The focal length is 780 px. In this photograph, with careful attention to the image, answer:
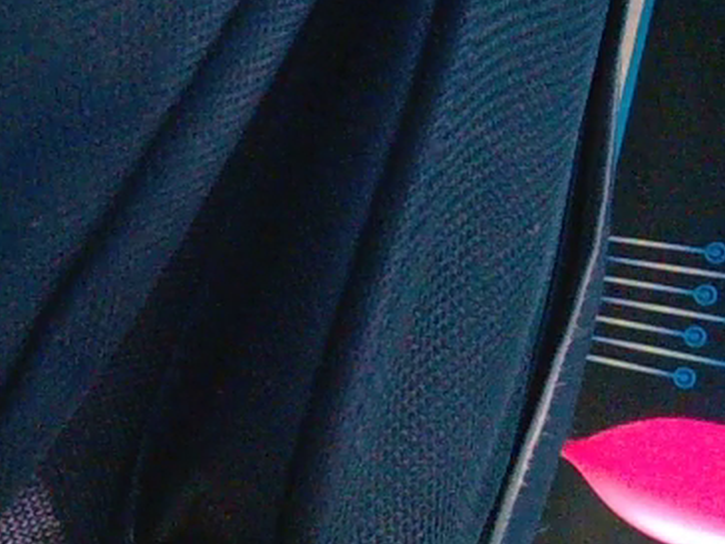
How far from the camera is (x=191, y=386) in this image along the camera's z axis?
9.5 centimetres

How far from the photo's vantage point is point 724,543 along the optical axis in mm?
454

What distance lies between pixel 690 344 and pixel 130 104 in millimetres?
704

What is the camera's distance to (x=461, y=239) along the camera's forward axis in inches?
3.85

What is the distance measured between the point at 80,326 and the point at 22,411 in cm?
1.1

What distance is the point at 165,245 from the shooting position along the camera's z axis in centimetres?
8.8

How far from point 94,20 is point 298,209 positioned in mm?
31

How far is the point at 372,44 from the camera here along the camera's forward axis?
9.5 centimetres

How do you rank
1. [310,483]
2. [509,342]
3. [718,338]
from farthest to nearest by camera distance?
[718,338] → [509,342] → [310,483]

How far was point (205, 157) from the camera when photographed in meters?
0.090

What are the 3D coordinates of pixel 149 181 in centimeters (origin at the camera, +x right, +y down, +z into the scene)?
(-2.4, -1.0, 8.6)

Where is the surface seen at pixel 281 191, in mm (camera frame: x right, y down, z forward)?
(-10, -10, 97)

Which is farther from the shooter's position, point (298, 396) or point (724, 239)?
point (724, 239)

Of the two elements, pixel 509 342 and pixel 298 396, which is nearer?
pixel 298 396

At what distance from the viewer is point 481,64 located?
97 millimetres

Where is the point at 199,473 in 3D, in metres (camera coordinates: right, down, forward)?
(-0.020, 0.024, 0.090)

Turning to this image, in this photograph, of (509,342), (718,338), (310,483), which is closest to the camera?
(310,483)

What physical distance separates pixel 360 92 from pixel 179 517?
0.182ft

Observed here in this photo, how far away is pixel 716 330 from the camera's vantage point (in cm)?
70.1

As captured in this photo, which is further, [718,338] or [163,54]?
[718,338]

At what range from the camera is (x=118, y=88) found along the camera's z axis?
82 millimetres
